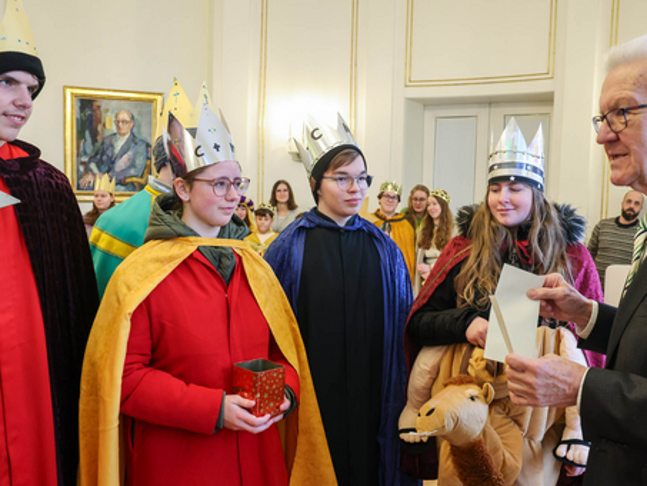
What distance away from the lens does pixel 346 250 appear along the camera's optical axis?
2.32 metres

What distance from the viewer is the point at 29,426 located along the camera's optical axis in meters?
1.60

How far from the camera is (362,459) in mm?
2194

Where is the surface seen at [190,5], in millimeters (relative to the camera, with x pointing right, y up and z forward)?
(-1843, 3317, 7913)

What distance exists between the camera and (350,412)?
2.20 m

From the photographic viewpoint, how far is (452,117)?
7.55m

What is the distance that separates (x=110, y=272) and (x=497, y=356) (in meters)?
1.74

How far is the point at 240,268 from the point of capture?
1.85m

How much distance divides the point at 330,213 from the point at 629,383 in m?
1.48

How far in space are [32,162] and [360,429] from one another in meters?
1.49

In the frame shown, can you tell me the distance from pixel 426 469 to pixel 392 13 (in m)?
6.47

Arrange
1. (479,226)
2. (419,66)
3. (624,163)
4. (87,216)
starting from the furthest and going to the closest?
(419,66) > (87,216) > (479,226) > (624,163)

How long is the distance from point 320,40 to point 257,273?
6.50 meters

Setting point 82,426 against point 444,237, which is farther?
point 444,237

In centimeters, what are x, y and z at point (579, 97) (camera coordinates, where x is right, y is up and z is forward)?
(297, 169, 627)

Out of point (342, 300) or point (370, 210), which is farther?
point (370, 210)

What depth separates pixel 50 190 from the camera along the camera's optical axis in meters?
1.76

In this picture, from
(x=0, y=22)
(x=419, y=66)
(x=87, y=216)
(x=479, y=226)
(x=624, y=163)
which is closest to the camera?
(x=624, y=163)

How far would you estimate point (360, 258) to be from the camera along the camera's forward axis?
2315 mm

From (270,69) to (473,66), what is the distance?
9.07 feet

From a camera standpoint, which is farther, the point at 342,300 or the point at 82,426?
the point at 342,300

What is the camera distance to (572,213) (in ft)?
6.85

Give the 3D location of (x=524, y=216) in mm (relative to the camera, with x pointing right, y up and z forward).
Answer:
(753, 99, 2034)
